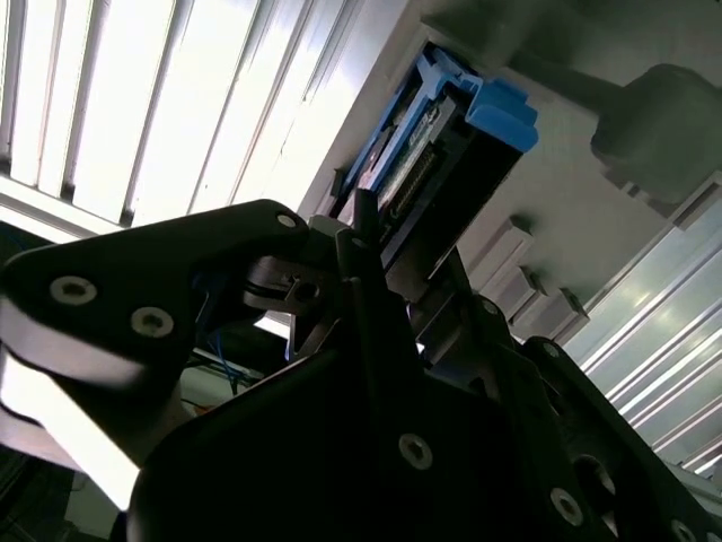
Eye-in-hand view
the spot at (139,201) depth from viewpoint:
0.30 metres.
the spot at (271,138) depth estimate:
0.27 metres.
closer: the spot at (420,238) or the spot at (480,333):
The spot at (480,333).
